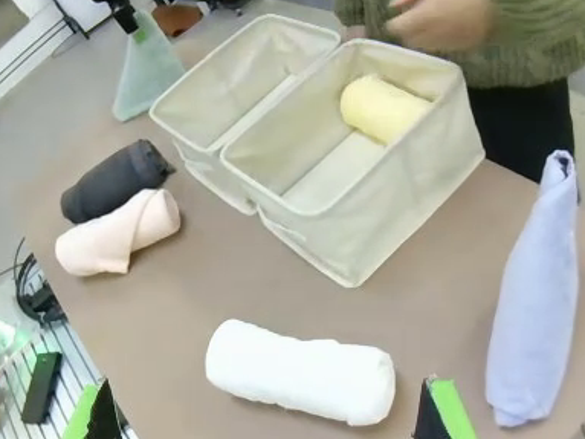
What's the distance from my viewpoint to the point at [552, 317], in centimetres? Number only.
48.7
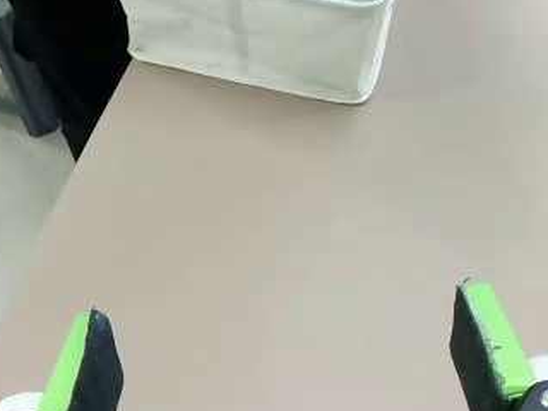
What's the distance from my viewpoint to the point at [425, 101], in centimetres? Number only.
65.0
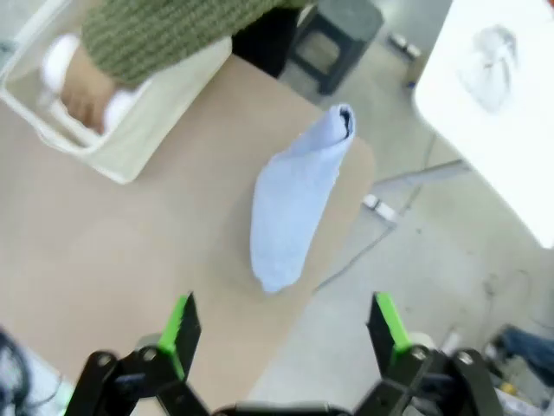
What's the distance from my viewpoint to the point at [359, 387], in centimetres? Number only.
144.5
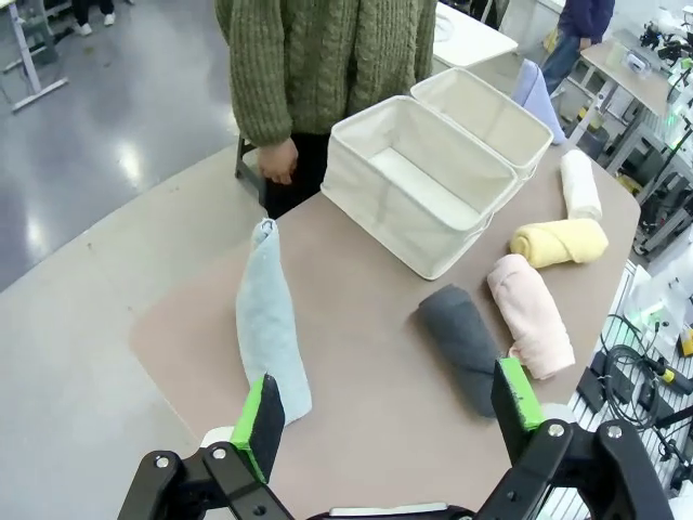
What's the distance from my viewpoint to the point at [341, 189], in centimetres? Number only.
67.3
